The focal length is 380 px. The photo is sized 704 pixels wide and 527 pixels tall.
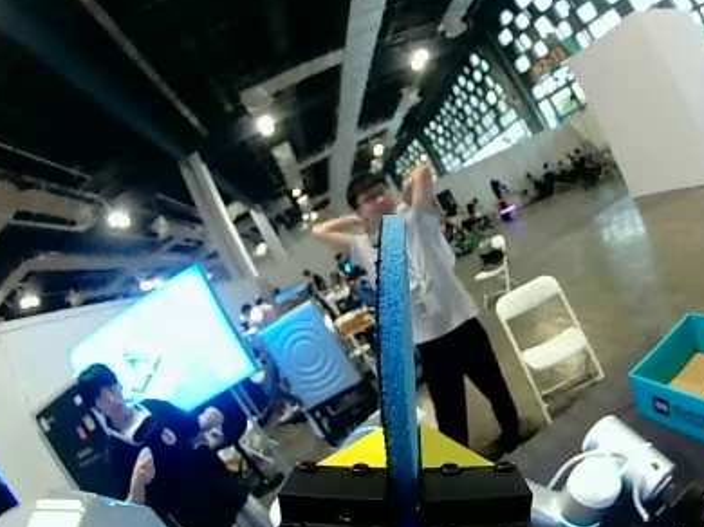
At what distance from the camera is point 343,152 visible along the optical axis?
7700mm

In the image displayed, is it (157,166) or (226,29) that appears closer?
(226,29)

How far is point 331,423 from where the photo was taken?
359.9cm

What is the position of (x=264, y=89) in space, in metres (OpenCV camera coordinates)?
(-1.590, -3.001, 5.996)

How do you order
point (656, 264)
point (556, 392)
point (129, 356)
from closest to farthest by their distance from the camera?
1. point (129, 356)
2. point (556, 392)
3. point (656, 264)

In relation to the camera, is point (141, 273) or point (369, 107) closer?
point (141, 273)

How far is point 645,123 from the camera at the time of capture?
4.269 metres

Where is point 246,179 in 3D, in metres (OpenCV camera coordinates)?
(-2.246, -1.762, 7.671)

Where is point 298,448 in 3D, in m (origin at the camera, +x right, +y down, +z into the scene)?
(-0.614, 1.928, 3.656)

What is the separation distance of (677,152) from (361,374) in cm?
546.3

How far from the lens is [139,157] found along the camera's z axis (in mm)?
5650

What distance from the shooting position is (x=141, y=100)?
4735mm

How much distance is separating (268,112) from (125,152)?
2.677m

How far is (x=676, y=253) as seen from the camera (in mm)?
2772

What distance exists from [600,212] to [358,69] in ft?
16.366

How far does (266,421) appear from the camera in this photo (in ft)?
16.653

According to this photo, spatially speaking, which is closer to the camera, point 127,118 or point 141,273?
point 127,118

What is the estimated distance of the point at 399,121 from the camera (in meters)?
7.699

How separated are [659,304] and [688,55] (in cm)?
410.9

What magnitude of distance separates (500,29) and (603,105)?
296.5cm

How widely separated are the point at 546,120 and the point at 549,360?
21.468 ft

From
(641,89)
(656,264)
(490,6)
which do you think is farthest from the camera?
(490,6)

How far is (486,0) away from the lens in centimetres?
593.6
